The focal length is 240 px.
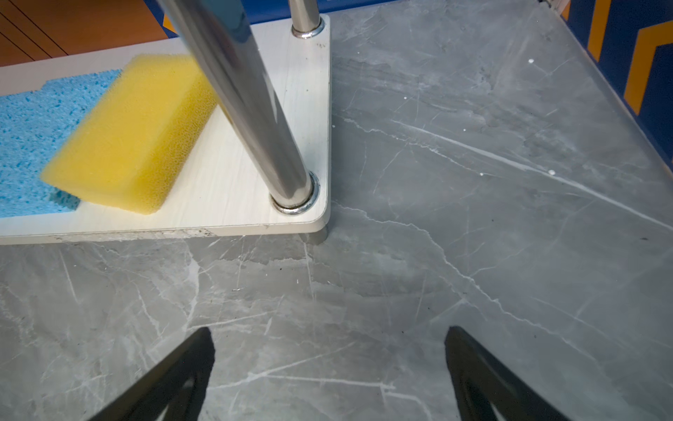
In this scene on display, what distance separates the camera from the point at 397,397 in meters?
0.148

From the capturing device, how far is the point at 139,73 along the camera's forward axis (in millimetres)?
173

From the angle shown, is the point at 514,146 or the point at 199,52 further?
the point at 514,146

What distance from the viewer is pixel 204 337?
89 mm

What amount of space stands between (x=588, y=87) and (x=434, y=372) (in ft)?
0.916

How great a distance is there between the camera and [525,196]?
18.8cm

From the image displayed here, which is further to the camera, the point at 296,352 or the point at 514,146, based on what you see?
the point at 514,146

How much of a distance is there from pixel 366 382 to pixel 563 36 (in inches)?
14.67

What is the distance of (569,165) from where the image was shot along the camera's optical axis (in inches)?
7.62

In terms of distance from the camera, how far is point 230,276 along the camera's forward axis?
0.196 m

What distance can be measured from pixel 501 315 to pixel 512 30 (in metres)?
0.292

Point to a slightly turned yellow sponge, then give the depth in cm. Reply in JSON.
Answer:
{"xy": [130, 131], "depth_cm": 14.7}

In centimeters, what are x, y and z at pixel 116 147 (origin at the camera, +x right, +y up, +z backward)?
(-12.9, 3.2, -14.4)

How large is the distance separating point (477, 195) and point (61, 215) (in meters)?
0.308

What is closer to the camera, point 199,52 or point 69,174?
point 199,52

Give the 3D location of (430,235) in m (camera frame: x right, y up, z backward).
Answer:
(0.081, -0.024, -0.186)

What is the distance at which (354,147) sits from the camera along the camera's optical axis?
0.231 m

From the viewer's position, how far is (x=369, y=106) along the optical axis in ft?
0.822
